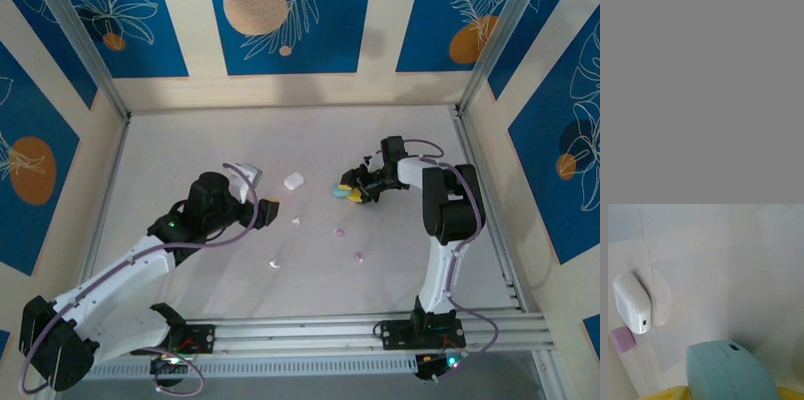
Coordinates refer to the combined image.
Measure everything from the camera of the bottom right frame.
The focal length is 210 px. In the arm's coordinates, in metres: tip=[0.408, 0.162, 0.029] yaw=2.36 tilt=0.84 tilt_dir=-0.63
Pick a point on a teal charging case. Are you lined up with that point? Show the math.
Teal charging case: at (734, 393)
Where the gripper would land if lowered vertically: (730, 395)
Error right in the image ≈ 0.014 m
Error up in the image ≈ 0.025 m
Image right, in the arm's axes = (cos(yaw), sin(yaw)) = (cos(2.36), sin(2.36)) = (-0.710, 0.704)
Image up, in the arm's axes = (-sin(yaw), cos(yaw)) = (-0.704, -0.710)
Move = error right × image right + error up × image up = 0.014 × (-0.710, 0.704) + 0.025 × (-0.704, -0.710) = (-0.028, -0.008) m
New position = tip + move = (0.408, 0.162) + (-0.028, -0.008) = (0.380, 0.154) m
Distance to move = √((-0.028)² + (-0.008)²) = 0.029 m
Lined up (within 0.02 m)? 0.029 ≥ 0.02, so no
